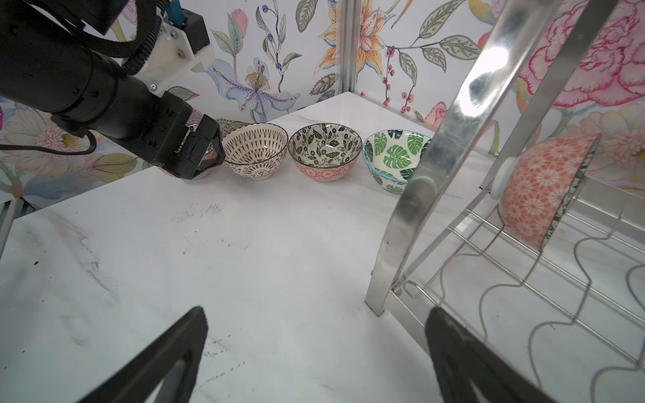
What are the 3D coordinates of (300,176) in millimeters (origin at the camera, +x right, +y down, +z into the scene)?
(-25, -28, 391)

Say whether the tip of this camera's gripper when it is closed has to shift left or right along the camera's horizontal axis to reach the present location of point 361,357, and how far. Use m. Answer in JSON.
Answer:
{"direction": "right", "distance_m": 0.043}

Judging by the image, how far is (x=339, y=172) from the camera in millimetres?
329

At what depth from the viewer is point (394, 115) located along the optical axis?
1.708 ft

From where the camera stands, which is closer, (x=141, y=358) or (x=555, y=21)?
(x=141, y=358)

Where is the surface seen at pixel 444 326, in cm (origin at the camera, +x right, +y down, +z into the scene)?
(4.9, 4.7, 8.4)

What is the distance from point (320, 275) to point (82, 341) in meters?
0.253

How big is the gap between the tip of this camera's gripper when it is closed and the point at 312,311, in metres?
0.163

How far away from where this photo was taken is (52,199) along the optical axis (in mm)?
404

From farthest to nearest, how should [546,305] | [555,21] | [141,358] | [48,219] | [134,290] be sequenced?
[48,219], [555,21], [134,290], [546,305], [141,358]

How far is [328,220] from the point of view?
32.5cm

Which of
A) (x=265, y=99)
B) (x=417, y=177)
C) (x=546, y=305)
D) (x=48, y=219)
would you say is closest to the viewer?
(x=417, y=177)

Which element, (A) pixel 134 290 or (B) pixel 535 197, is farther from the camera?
(A) pixel 134 290

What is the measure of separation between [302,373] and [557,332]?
25.0cm

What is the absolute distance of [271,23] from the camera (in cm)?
47.7

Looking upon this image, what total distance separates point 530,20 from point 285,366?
0.280 metres

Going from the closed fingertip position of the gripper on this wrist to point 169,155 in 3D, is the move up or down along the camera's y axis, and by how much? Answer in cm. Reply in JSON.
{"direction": "up", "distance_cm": 8.5}

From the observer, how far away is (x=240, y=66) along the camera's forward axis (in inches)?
19.14

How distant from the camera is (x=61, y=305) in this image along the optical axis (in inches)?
10.05

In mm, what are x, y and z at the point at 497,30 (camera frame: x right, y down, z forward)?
(91, -75, 112)

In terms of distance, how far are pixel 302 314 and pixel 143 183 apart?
34.9cm

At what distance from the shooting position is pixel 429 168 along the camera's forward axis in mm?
138

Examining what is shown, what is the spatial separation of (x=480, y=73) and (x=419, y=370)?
0.227 m

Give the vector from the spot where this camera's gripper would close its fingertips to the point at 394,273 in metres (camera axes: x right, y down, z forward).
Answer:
(0.063, 0.009, 0.085)

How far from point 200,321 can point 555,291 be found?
346 mm

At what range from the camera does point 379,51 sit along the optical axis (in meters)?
0.552

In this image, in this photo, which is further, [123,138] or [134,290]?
[134,290]
